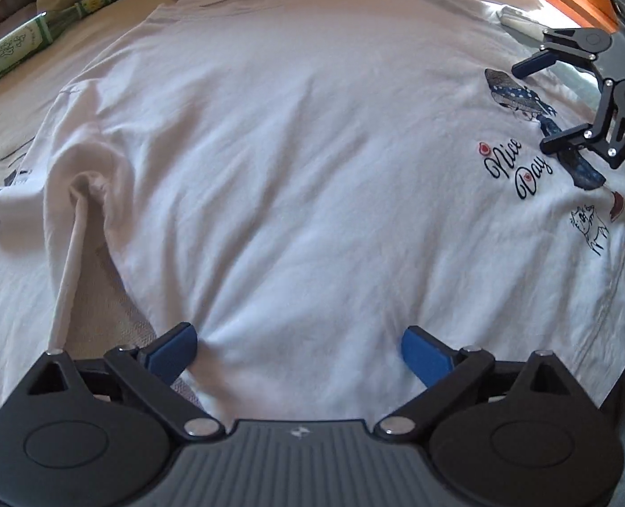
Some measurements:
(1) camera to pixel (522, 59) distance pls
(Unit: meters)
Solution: 0.277 meters
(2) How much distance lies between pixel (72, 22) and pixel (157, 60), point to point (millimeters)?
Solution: 216 millimeters
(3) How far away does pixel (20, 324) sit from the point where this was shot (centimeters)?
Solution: 13.5 centimeters
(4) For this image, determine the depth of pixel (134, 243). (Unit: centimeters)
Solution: 16.1 centimeters
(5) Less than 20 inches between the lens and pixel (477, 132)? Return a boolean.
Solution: true
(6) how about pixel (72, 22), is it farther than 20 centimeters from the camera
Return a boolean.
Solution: true
